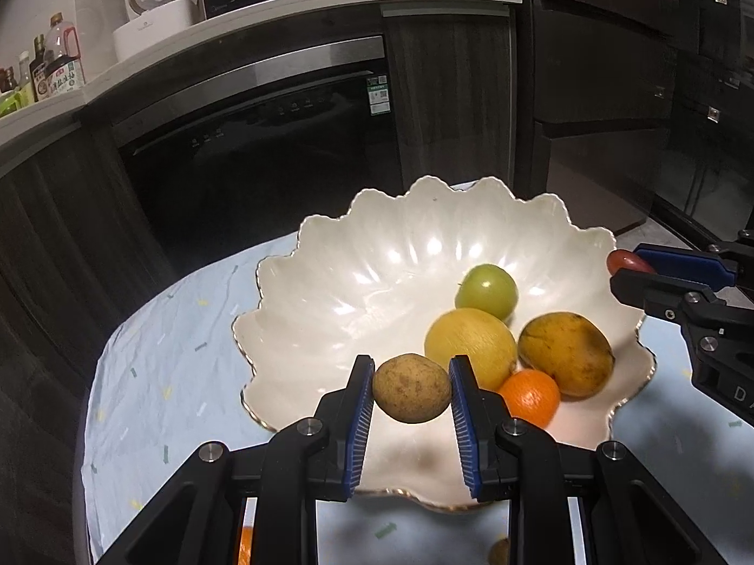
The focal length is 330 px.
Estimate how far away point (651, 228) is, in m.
1.14
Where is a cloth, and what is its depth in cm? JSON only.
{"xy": [161, 345], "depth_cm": 27.2}
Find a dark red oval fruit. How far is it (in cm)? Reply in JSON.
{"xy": [623, 260], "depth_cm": 13.9}
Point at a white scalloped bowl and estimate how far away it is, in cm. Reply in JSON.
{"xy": [361, 280], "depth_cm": 30.0}
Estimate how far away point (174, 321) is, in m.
0.30
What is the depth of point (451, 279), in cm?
30.6
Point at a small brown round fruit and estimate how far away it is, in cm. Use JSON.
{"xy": [411, 388], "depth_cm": 10.2}
